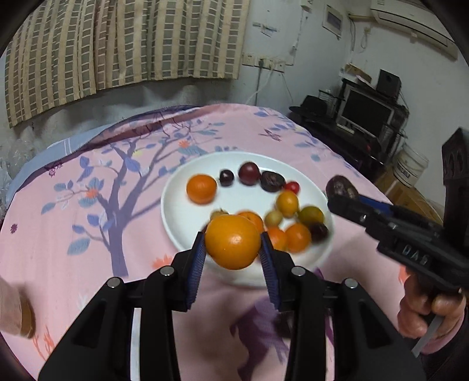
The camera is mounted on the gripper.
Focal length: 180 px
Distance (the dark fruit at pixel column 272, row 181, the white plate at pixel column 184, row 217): 6.2 in.
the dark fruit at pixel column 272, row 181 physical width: 1.6 in.
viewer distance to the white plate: 9.6 in.
